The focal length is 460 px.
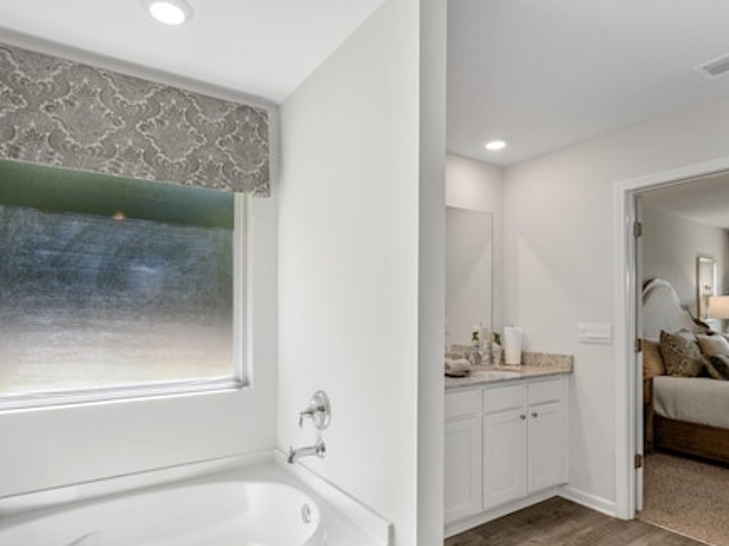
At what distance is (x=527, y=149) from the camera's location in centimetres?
330

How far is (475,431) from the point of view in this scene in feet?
8.56

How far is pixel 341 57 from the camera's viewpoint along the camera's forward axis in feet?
6.52

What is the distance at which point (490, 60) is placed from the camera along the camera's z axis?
2.15 m

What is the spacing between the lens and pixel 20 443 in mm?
1841

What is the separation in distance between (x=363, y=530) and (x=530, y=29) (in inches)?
80.7

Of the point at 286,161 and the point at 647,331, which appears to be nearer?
the point at 286,161

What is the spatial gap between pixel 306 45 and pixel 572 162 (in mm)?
2069

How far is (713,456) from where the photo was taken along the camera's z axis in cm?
378

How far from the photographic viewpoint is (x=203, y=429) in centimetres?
224

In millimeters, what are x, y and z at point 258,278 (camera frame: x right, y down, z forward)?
(-570, 32, 2465)

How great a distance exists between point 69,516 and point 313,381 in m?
1.11

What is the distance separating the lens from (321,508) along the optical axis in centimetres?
183

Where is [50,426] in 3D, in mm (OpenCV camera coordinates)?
(-1320, 650, 1901)

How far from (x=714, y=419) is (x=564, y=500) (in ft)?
5.60

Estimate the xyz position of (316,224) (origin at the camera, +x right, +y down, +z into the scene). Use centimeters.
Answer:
(-22, -22, 213)

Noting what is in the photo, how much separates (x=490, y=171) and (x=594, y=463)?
2183 mm

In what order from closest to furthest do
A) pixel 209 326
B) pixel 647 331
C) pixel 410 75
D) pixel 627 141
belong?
1. pixel 410 75
2. pixel 209 326
3. pixel 627 141
4. pixel 647 331

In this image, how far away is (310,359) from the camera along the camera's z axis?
7.09 feet

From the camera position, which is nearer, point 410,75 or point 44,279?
point 410,75

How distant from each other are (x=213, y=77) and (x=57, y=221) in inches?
38.6

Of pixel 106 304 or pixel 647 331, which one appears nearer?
pixel 106 304

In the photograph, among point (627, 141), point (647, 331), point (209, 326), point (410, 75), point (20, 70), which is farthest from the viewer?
point (647, 331)
